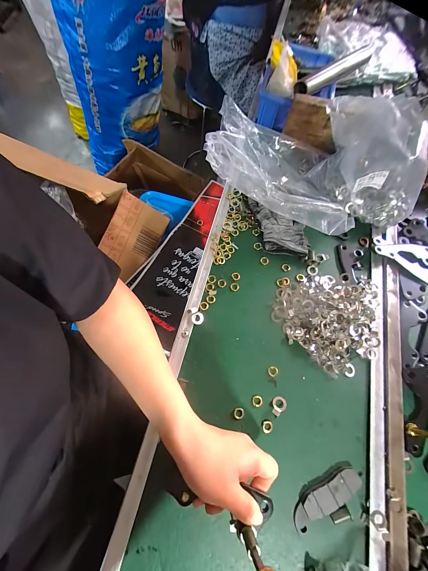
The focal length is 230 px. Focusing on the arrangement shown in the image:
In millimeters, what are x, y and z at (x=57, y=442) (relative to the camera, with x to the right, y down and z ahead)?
(-157, 158, 227)

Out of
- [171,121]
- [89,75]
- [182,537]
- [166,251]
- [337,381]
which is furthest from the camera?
[171,121]

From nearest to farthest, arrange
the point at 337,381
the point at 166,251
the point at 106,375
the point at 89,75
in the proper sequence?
the point at 337,381
the point at 106,375
the point at 166,251
the point at 89,75

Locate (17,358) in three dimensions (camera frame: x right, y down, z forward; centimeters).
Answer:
(-13.4, 5.0, 15.6)

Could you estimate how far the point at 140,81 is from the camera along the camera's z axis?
3.107 ft

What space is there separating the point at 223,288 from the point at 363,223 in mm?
269

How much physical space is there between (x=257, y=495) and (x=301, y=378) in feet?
0.449

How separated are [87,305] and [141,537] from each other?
0.245 meters

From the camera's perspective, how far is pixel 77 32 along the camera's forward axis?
31.64 inches

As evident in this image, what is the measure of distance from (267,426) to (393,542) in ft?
0.541

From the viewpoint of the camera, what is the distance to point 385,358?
1.006 ft

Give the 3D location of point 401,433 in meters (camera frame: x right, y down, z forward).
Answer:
(0.230, 0.182, 0.272)

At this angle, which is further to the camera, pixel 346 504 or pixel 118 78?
pixel 118 78

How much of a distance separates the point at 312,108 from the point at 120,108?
920 millimetres

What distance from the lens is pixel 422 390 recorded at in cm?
28.9

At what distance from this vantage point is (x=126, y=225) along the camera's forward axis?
49.5 cm

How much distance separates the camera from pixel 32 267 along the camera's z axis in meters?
0.169

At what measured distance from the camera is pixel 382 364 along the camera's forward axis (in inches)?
11.98

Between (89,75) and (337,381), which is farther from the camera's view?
(89,75)

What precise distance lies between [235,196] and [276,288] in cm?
17.7

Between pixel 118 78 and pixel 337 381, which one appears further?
pixel 118 78

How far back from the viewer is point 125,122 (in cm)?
102.9

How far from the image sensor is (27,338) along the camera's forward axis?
0.528ft
